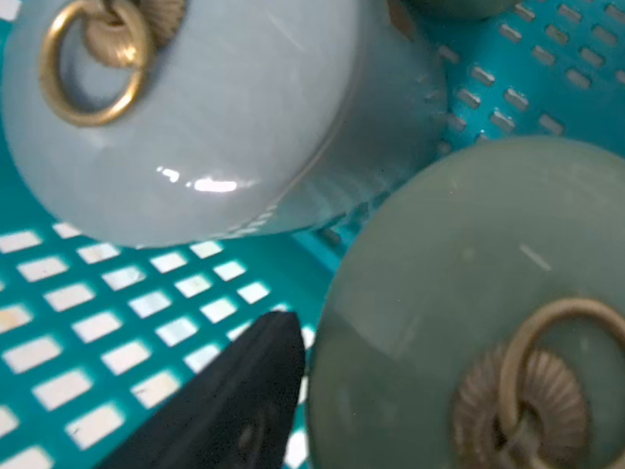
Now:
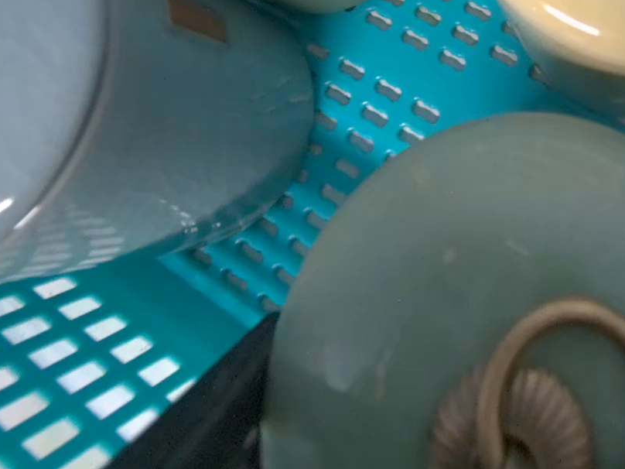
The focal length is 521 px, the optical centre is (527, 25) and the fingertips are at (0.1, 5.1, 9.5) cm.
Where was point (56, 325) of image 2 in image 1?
[214, 284]
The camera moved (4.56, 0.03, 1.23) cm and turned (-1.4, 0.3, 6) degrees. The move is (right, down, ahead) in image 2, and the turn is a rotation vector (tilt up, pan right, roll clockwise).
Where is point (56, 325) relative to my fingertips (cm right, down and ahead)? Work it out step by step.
Match in image 1: (214, 284)
Lens distortion: small
Without the rotation = (214, 284) rotated by (1.4, -0.3, -6) degrees = (242, 300)
Disparity in x = 242 - 56 = 186 px
Pixels from centre = 242 - 527 = -285 px
Depth = (focal length × move right - pixels from centre × move ahead) / disparity = (521 × 4.56 - (-285) × 1.23) / 186 = (2375.76 - (-350.55)) / 186 = 2726.31 / 186 = 14.7 cm
Right of the camera ≈ -13.4 cm
Down from the camera ≈ 7.9 cm
Offset = (right, down, depth) - fingertips = (-13.4, 7.9, 14.7) - (0.1, 5.1, 9.5) = (-13.5, 2.8, 5.2) cm
If I closed now, would that point be between the fingertips? no
